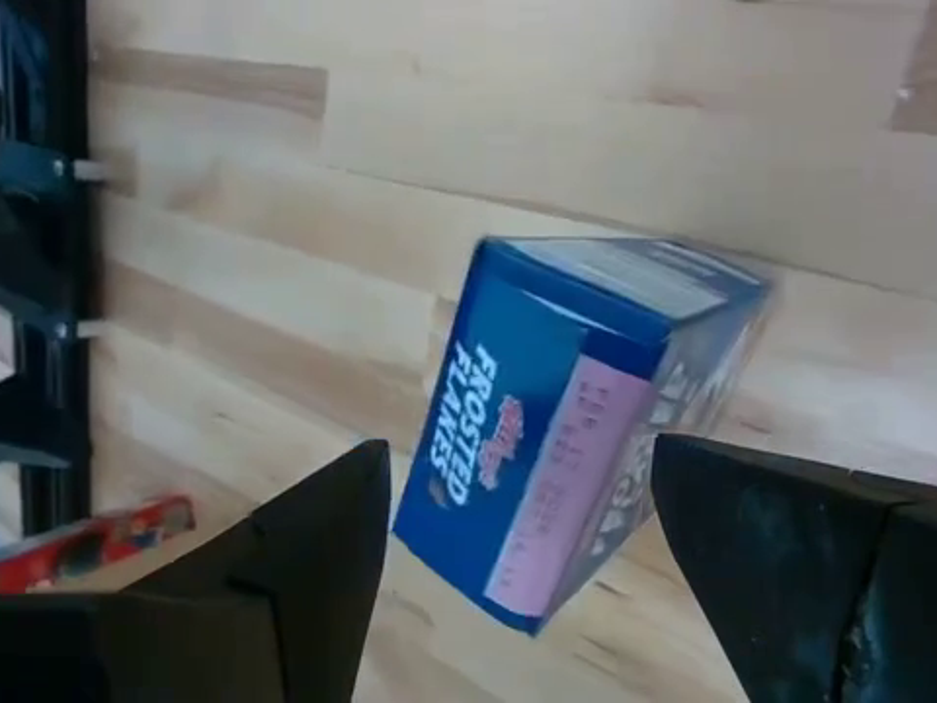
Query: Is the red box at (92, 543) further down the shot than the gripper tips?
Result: yes
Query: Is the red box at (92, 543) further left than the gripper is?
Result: yes
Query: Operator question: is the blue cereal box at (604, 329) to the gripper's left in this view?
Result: no
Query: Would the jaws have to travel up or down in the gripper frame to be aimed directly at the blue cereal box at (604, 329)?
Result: up
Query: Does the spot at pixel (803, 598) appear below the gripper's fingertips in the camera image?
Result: yes
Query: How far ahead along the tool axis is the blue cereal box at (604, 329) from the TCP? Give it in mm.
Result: 15
